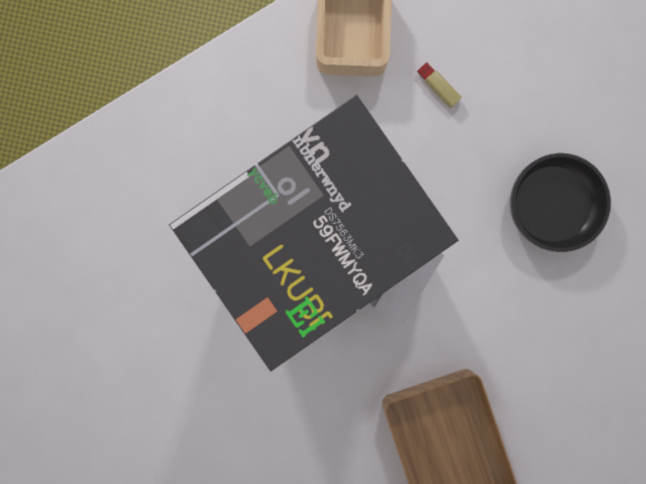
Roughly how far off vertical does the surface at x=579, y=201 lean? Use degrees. Approximately 90°.
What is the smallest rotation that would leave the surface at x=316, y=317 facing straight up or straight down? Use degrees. Approximately 0°.
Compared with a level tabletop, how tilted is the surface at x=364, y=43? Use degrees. Approximately 0°.
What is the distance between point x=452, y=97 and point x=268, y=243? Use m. Approximately 0.302 m.
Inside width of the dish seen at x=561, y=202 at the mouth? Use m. Approximately 0.084 m.
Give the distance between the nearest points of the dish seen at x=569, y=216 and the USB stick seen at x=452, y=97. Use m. Approximately 0.087 m.
